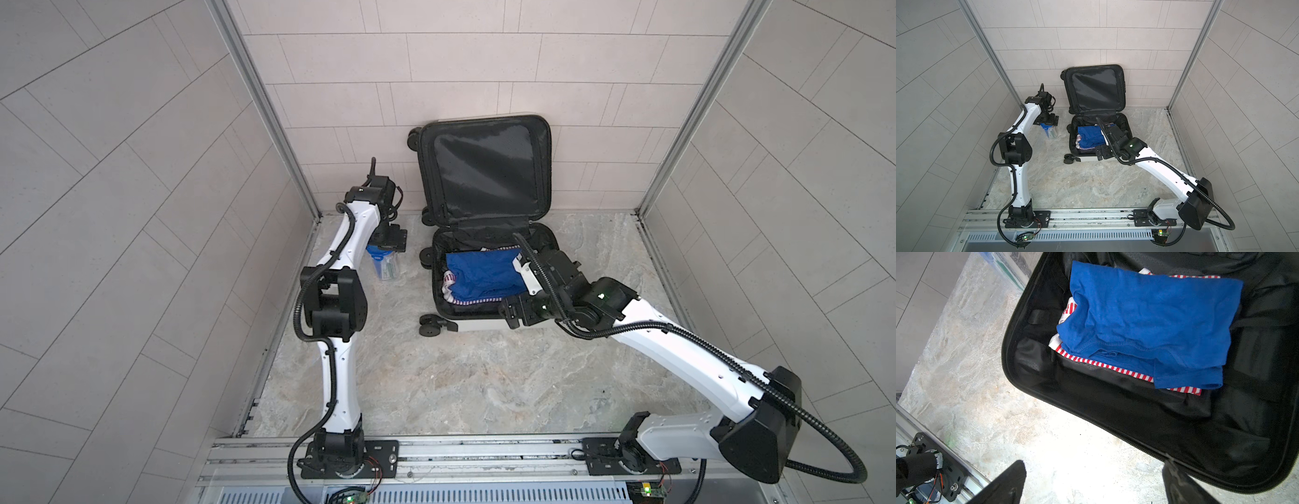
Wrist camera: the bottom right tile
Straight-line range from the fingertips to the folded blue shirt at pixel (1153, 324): 22.7 centimeters.
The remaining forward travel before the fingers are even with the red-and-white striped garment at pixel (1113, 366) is 17.5 centimeters.
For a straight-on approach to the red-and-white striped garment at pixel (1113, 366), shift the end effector 4.4 centimeters to the right and 0.6 centimeters up.
